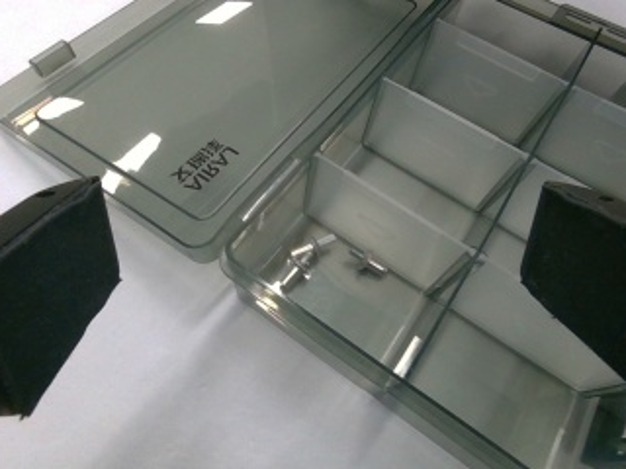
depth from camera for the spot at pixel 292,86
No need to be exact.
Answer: roughly 21 centimeters
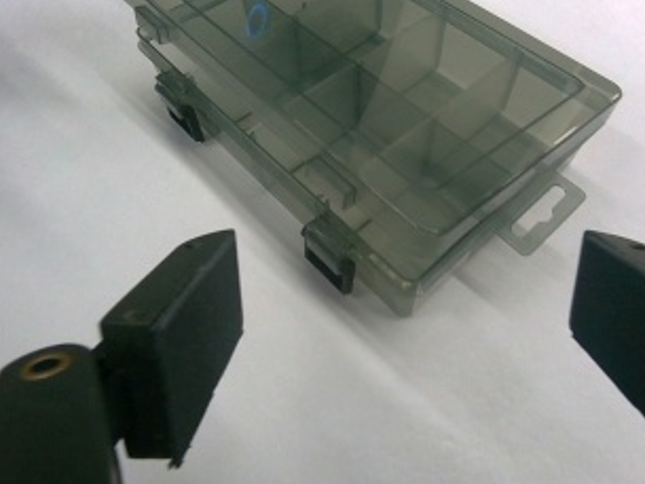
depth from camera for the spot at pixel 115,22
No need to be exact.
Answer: roughly 31 centimeters
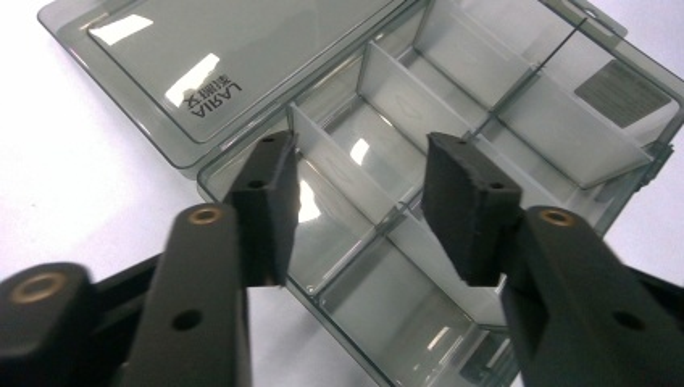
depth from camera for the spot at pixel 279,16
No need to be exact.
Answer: roughly 21 centimeters
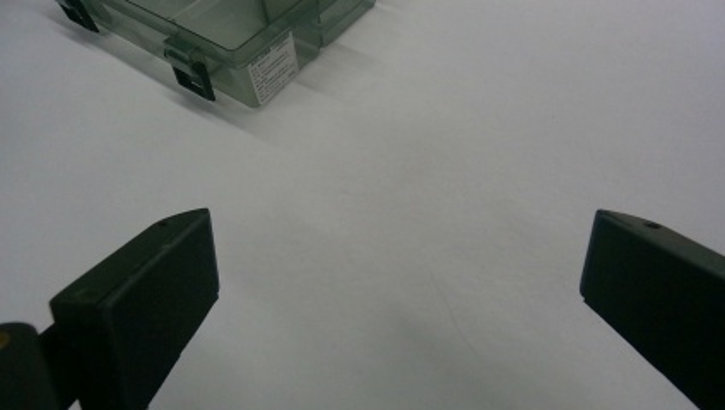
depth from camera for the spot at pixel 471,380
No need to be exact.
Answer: roughly 14 centimeters
